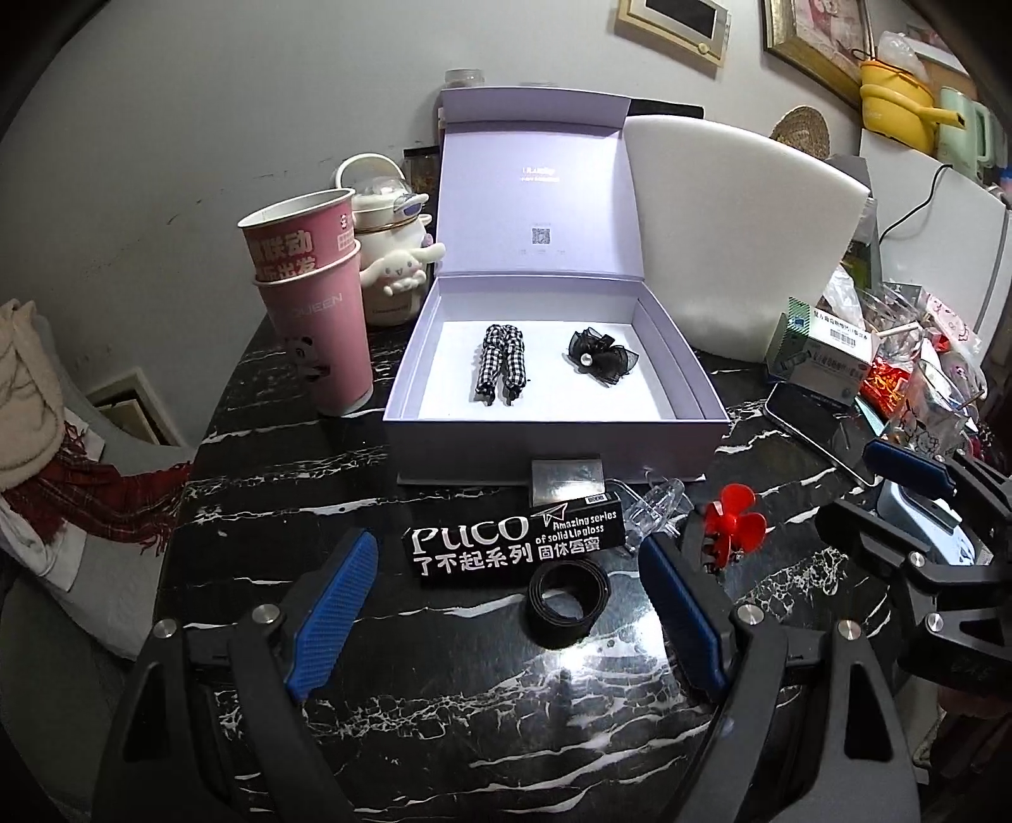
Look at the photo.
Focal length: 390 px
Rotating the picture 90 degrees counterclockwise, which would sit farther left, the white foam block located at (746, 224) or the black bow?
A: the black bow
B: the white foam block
B

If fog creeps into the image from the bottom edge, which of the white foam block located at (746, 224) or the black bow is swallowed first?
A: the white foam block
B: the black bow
B

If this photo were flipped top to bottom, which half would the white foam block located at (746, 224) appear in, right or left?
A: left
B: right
B

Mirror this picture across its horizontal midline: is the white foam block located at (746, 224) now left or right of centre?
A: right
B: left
A

